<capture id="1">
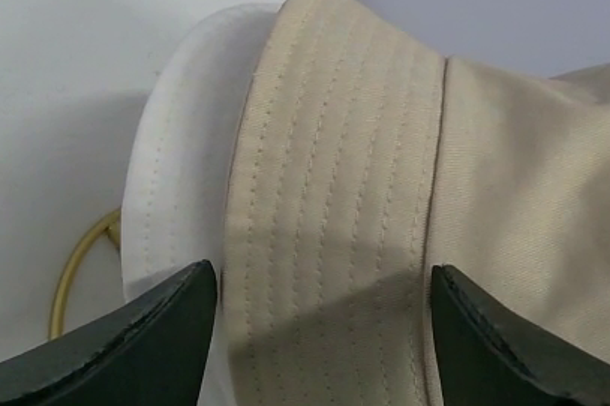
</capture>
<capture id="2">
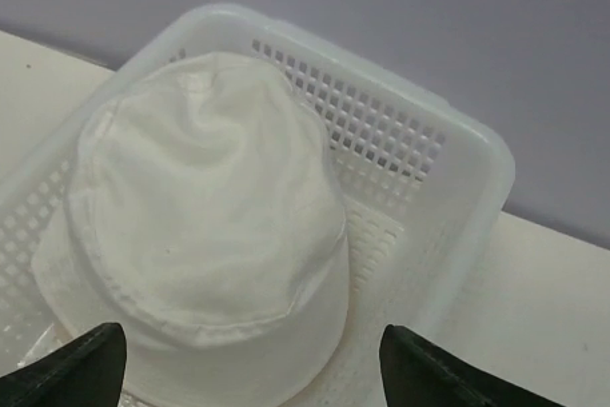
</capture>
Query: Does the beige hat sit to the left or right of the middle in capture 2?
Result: left
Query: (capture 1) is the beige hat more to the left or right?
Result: right
